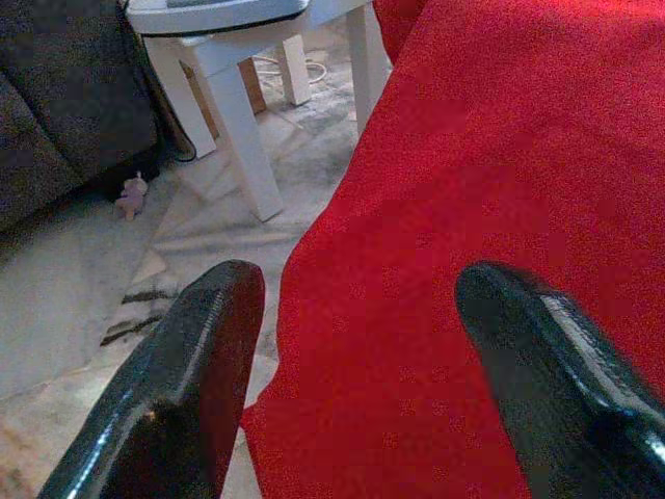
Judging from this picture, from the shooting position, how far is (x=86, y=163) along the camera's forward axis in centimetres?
78.7

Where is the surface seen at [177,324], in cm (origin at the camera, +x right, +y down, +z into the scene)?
(-2.5, 1.2, 6.9)

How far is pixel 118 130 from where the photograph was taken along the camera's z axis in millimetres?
793

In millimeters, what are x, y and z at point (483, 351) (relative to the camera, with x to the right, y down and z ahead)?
(34, 23, 92)

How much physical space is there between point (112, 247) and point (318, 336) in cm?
61.1

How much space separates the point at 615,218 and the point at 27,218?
3.374 ft

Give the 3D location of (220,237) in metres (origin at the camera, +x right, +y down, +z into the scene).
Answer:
(-0.206, -0.022, 0.777)

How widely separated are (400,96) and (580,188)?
0.451 feet

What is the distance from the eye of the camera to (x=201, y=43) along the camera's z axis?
0.528m

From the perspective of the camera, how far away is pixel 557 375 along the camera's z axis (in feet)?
0.205

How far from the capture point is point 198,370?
0.201ft

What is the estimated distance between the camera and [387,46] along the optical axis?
365mm

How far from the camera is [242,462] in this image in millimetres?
520

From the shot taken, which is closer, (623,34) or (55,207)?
(623,34)

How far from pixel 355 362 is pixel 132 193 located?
0.711 m

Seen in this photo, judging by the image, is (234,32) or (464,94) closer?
(464,94)

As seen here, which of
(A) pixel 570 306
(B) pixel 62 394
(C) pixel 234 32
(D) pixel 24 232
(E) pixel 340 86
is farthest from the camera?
(E) pixel 340 86

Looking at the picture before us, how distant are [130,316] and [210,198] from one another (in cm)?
27.5

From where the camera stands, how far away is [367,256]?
0.303 m

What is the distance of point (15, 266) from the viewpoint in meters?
0.802

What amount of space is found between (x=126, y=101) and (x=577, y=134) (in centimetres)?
79.4

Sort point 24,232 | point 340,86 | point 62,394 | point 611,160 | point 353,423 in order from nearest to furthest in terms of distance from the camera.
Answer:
point 611,160, point 353,423, point 62,394, point 24,232, point 340,86

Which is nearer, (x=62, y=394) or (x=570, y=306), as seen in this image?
(x=570, y=306)
